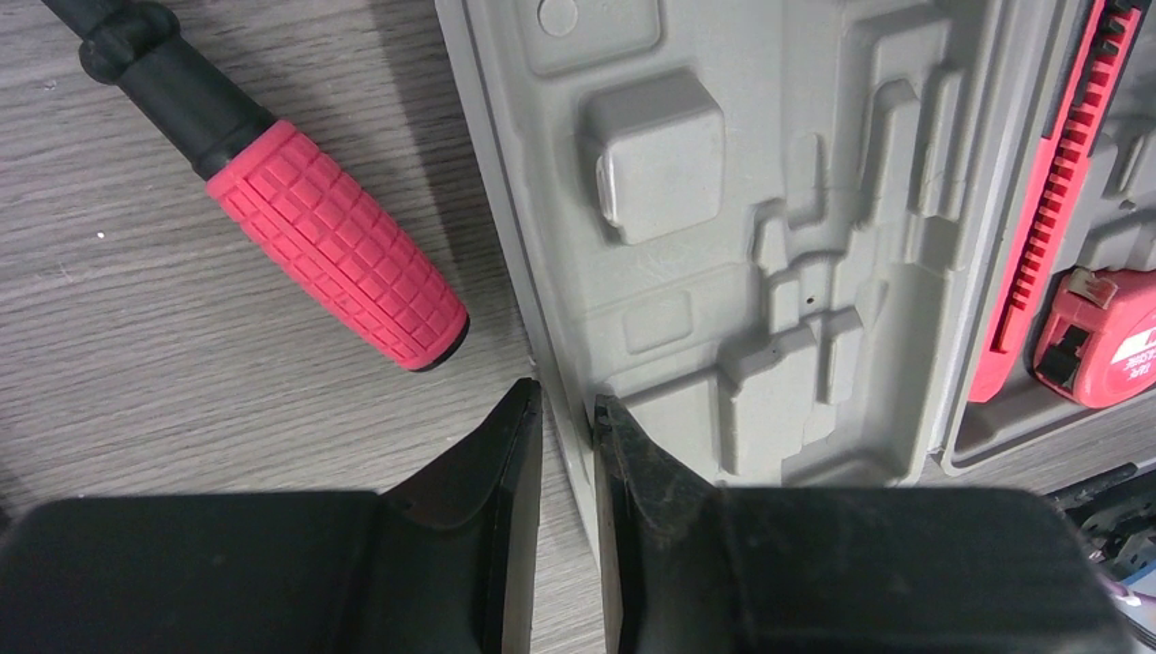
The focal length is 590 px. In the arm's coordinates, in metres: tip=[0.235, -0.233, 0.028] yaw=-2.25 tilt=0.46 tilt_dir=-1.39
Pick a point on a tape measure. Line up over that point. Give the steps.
Tape measure: at (1093, 361)
Where the gripper would land: (565, 400)
Offset right in the image: about 0.188 m
Offset up in the image: about -0.020 m (measured in the arm's xy plane; from this camera angle, the point appears above the landing spot)
Image right, in the arm's axes = (cos(yaw), sin(yaw)) = (cos(-2.25), sin(-2.25)) = (-0.628, -0.778)
Image up, in the arm's axes = (-sin(yaw), cos(yaw)) = (0.778, -0.628)
Move = offset right * image right + offset up * image up = 0.188 * (-0.628, -0.778) + (-0.020) * (0.778, -0.628) = (-0.134, -0.134) m
Target = tip + move = (0.235, -0.233) + (-0.134, -0.134) = (0.101, -0.367) m
Length of the move = sqrt((-0.134)^2 + (-0.134)^2) = 0.190 m
Lined up already (within 0.02 m)? 0.190 >= 0.02, so no
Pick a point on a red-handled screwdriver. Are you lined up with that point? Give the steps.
Red-handled screwdriver: at (299, 205)
Where the gripper would land: (565, 400)
Offset right in the image: about -0.050 m
Offset up in the image: about 0.057 m
Image right, in the arm's axes = (cos(yaw), sin(yaw)) = (cos(-2.25), sin(-2.25)) = (-0.628, -0.778)
Image up, in the arm's axes = (-sin(yaw), cos(yaw)) = (0.778, -0.628)
Move = offset right * image right + offset up * image up = -0.050 * (-0.628, -0.778) + 0.057 * (0.778, -0.628) = (0.076, 0.003) m
Target = tip + move = (0.235, -0.233) + (0.076, 0.003) = (0.311, -0.230) m
Length of the move = sqrt(0.076^2 + 0.003^2) = 0.076 m
Lined up (within 0.02 m)? 0.076 >= 0.02, so no
